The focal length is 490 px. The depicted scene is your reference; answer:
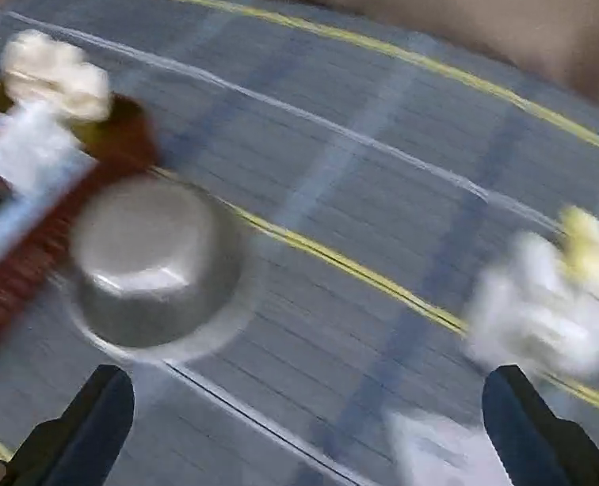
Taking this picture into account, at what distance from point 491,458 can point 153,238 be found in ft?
0.70

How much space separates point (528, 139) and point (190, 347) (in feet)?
1.00

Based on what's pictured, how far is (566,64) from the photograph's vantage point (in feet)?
1.22

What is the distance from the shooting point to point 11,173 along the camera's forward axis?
276mm

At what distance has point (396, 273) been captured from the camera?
299 mm

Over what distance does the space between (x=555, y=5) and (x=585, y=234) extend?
0.712 ft

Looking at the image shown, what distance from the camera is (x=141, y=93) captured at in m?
0.41

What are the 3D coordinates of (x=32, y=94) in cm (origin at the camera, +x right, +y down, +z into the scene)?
(-20.6, -11.4, 32.3)

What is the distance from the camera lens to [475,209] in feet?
1.08

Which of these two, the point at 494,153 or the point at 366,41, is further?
the point at 366,41

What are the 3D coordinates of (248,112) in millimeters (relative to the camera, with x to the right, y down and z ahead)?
(-42, -107, 387)

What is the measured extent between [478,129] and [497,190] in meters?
0.06

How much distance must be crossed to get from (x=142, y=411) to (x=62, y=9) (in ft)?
1.75

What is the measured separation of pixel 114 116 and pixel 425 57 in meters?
0.27

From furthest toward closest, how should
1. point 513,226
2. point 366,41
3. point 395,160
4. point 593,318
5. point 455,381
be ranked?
point 366,41 > point 395,160 > point 513,226 > point 455,381 > point 593,318

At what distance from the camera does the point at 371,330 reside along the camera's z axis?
277 mm

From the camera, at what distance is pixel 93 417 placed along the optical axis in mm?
87

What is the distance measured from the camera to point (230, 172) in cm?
34.9

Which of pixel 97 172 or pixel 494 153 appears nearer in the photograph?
pixel 97 172

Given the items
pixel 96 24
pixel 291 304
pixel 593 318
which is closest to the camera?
pixel 593 318

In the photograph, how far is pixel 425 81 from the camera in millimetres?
400

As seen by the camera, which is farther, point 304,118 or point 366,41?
point 366,41

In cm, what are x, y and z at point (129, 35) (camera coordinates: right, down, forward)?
(-18.3, -22.3, 46.8)
